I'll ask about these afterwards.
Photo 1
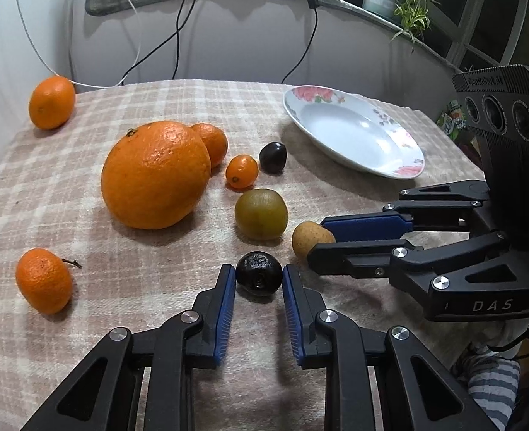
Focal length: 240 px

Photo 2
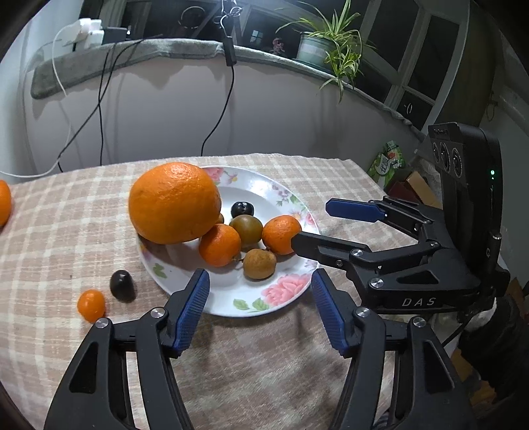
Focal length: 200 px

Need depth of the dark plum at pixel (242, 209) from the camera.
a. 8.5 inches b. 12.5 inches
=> a. 8.5 inches
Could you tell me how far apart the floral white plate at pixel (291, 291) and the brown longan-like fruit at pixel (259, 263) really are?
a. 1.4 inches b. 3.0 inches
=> a. 1.4 inches
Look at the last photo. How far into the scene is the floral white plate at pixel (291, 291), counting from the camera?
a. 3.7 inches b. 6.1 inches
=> b. 6.1 inches
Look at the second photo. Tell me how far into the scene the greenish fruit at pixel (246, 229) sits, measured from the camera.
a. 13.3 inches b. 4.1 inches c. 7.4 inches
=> c. 7.4 inches
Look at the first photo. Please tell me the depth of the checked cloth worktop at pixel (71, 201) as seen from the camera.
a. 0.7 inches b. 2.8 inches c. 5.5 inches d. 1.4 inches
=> c. 5.5 inches
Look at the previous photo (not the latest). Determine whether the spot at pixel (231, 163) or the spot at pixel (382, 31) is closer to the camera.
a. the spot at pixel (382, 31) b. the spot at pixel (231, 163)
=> b. the spot at pixel (231, 163)
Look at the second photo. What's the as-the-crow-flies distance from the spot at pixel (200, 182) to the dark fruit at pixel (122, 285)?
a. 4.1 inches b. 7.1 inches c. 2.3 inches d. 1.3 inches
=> a. 4.1 inches
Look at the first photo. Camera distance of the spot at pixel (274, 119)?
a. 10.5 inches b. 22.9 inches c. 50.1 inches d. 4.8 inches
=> a. 10.5 inches
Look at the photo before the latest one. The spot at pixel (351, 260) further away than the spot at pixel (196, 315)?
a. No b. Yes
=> b. Yes
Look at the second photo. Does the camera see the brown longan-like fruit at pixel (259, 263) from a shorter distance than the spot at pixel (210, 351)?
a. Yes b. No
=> b. No
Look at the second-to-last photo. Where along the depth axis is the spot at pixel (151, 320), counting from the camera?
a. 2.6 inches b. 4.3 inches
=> b. 4.3 inches
